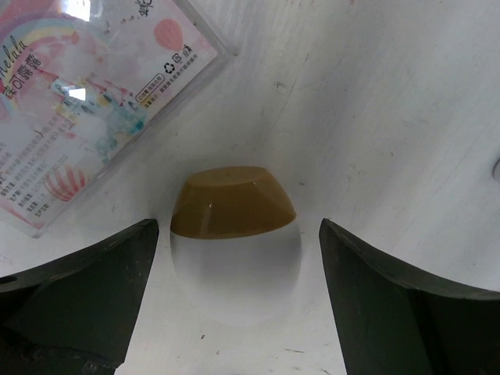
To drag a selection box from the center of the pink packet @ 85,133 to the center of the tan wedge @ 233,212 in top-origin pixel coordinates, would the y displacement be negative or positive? positive
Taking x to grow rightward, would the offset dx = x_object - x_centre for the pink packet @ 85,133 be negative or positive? negative
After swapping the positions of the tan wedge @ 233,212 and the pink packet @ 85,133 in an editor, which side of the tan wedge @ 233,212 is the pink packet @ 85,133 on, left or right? right
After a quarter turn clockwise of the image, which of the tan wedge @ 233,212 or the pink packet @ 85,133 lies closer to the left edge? the tan wedge
